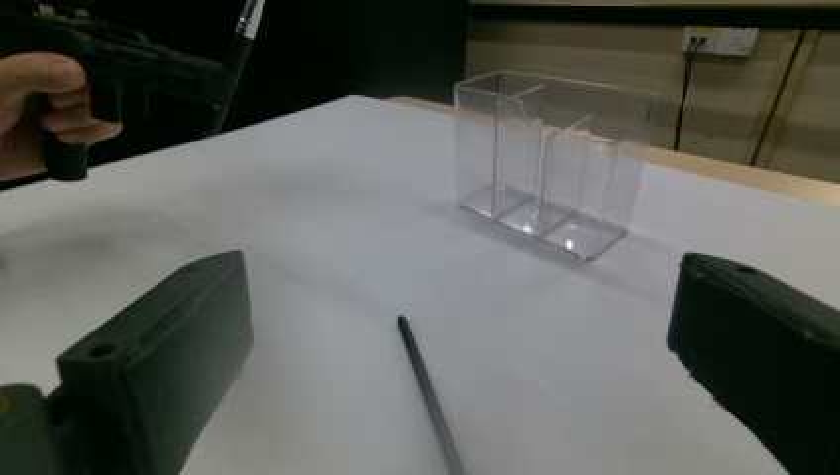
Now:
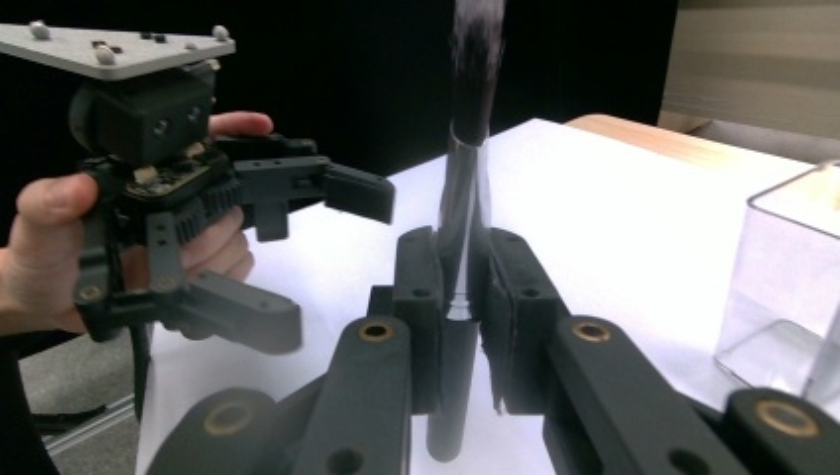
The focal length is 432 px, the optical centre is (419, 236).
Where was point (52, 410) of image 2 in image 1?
out of view
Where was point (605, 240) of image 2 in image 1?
[398, 158]
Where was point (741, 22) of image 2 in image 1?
[513, 53]
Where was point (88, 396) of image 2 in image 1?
out of view
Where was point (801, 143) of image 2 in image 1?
hidden
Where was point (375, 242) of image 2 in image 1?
[212, 172]
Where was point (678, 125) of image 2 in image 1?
hidden
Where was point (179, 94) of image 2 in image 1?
out of view
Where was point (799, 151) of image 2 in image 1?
hidden
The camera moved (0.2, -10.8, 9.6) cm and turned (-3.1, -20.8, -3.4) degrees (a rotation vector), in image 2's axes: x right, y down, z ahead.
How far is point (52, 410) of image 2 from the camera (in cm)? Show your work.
Same point in image 1: out of view, so can't triangulate
Depth by eye ≈ 130.9 cm
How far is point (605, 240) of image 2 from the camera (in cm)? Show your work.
Same point in image 1: (398, 158)
Lens distortion: small
Without the rotation = (398, 158) rotated by (3.1, 20.8, 3.4) degrees = (566, 132)
Shift in y = 132 - 240 = -108 px
Pixels from centre = 132 - 236 = -104 px
Depth = (focal length · move down - pixels from centre · move ahead) / shift = (432 · (-10.8) - (-104) · 9.6) / (-108) = (-4665.6 - (-998.4)) / (-108) = -3667.2 / (-108) = 34.0 cm
